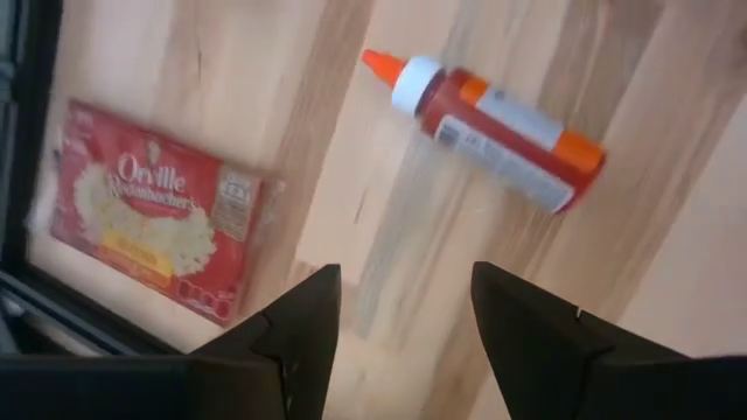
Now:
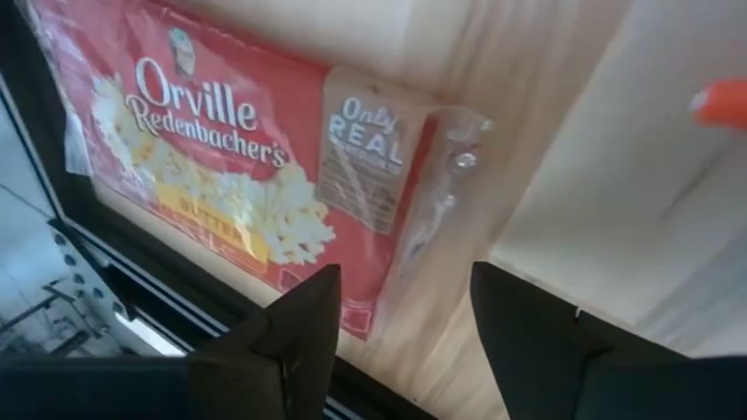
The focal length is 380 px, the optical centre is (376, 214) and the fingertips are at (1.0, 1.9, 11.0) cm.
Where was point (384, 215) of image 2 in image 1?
[242, 230]
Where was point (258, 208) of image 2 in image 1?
[173, 238]
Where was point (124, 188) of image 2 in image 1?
[75, 237]
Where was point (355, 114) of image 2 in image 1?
[232, 180]
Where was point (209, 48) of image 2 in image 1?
[167, 150]
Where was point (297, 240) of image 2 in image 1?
[193, 256]
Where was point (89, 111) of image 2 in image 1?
[72, 185]
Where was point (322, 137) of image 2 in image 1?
[216, 193]
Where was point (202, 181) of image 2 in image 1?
[141, 225]
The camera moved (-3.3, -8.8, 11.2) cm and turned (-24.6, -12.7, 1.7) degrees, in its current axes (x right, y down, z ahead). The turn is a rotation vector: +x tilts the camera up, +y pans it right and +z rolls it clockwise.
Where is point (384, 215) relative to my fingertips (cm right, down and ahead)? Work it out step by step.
Match in image 1: (242, 230)
Lens distortion: small
With the camera's turn undone = (242, 230) rotated by (24.6, 12.7, -1.7) degrees = (324, 65)
Parallax in y = 65 - 215 = -150 px
Pixels from centre = 65 - 214 = -149 px
Depth = (focal length · move down - pixels from centre · move ahead) / parallax = (380 · (-8.8) - (-149) · 11.2) / (-150) = (-3344 - (-1668.8)) / (-150) = -1675.2 / (-150) = 11.2 cm
Right of the camera = (x - centre x) · depth / focal length = (384 - 376) · 11.2 / 380 = 0.2 cm
Down from the camera = (y - centre y) · depth / focal length = (215 - 214) · 11.2 / 380 = 0.0 cm
Offset = (right, down, depth) - fingertips = (0.2, 0.0, 11.2) - (1.0, 1.9, 11.0) = (-0.8, -1.9, 0.2) cm
Between the fingers? maybe
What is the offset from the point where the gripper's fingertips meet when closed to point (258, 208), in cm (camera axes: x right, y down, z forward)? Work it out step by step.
Match in image 1: (173, 238)
Lens distortion: small
With the camera's turn undone = (173, 238) rotated by (24.6, 12.7, -1.7) degrees = (262, 78)
Parallax in y = 78 - 208 = -130 px
Pixels from centre = 78 - 214 = -136 px
Depth = (focal length · move down - pixels from centre · move ahead) / parallax = (380 · (-8.8) - (-136) · 11.2) / (-130) = (-3344 - (-1523.2)) / (-130) = -1820.8 / (-130) = 14.0 cm
Right of the camera = (x - centre x) · depth / focal length = (258 - 376) · 14.0 / 380 = -4.3 cm
Down from the camera = (y - centre y) · depth / focal length = (208 - 214) · 14.0 / 380 = -0.2 cm
Offset = (right, down, depth) - fingertips = (-4.3, -0.2, 14.0) - (1.0, 1.9, 11.0) = (-5.3, -2.1, 3.0) cm
Between the fingers? no
